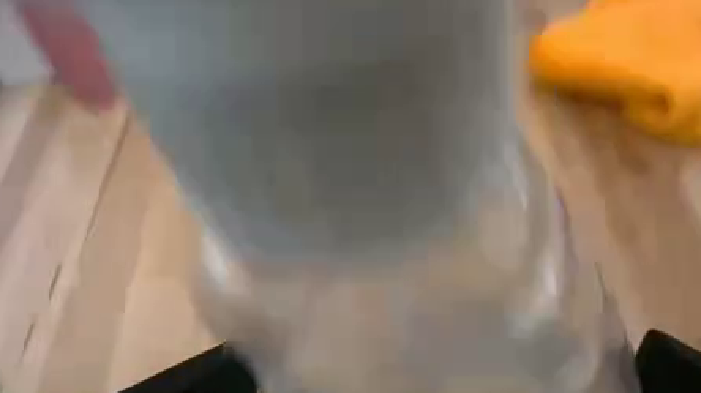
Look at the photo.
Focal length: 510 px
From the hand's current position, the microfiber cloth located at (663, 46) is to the right.
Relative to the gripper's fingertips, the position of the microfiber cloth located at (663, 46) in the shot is higher.
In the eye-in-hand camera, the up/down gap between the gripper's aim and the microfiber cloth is 3.2in up.
